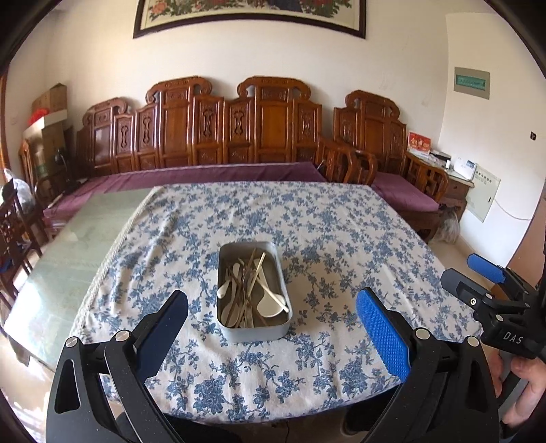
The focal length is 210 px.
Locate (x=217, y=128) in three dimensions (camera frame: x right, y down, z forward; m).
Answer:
(-0.384, -0.726, 1.311)

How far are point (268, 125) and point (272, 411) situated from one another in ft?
4.95

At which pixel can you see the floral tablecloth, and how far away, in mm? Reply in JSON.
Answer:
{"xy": [324, 239], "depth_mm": 574}

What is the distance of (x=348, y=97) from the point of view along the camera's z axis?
1.29 meters

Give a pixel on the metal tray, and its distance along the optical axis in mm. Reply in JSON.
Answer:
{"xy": [254, 332], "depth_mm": 302}

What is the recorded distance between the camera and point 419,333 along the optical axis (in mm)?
66

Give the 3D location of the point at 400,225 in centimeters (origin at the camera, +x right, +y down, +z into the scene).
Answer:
(46.7, -2.4, 66.4)

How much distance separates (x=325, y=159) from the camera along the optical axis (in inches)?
51.92

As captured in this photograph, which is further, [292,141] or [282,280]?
[292,141]

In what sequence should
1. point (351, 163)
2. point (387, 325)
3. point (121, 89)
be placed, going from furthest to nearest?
point (121, 89), point (351, 163), point (387, 325)

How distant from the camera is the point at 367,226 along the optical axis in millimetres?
645

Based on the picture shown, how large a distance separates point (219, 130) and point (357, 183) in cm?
98.6

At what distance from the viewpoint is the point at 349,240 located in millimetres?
574

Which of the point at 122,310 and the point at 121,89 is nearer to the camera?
the point at 122,310

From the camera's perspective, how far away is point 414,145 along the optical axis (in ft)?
4.77

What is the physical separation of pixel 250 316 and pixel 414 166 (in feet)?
5.66

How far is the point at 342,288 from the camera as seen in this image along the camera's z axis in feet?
1.42

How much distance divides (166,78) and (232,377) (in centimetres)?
176.0

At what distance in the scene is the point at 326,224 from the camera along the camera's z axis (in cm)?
63.5
